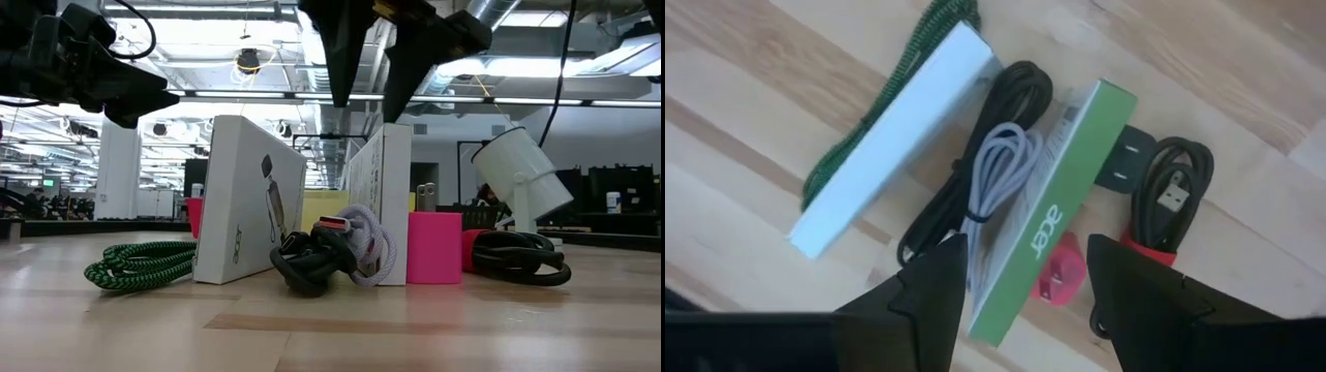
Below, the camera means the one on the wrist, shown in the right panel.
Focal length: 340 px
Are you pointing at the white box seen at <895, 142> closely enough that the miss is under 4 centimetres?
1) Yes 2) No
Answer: 2
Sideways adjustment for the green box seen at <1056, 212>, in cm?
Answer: 1.2 centimetres right
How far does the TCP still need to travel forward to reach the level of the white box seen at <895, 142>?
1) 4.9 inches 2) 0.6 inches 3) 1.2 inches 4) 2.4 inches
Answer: 3
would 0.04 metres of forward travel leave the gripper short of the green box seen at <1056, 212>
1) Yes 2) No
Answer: 2
